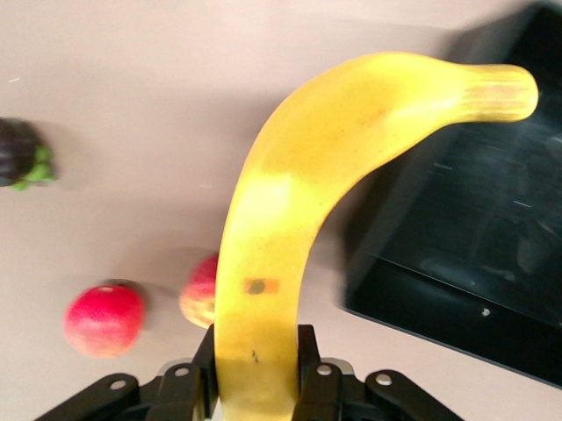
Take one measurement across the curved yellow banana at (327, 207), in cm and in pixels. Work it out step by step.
Real size ≈ 12.4 cm
Opposite edges: (215, 350), (443, 61)
Size in pixels = √((443 - 215)² + (350 - 61)²) = 368 px
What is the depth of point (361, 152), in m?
0.101
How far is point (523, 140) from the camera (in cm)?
30.7
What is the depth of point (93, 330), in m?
0.351
